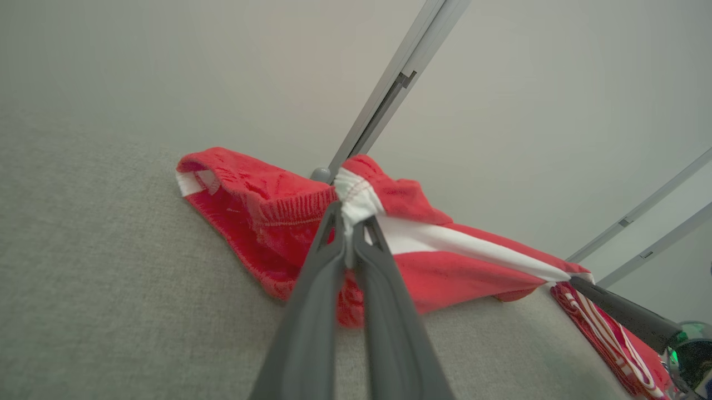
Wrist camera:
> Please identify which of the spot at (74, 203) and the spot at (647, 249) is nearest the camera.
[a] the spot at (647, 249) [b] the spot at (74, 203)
b
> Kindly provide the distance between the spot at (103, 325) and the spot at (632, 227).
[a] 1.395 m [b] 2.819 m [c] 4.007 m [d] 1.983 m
a
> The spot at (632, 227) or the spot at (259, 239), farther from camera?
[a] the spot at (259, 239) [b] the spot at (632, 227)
b
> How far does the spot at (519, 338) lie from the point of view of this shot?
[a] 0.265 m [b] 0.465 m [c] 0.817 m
a
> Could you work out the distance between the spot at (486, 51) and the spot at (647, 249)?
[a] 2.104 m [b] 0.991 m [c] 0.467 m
b
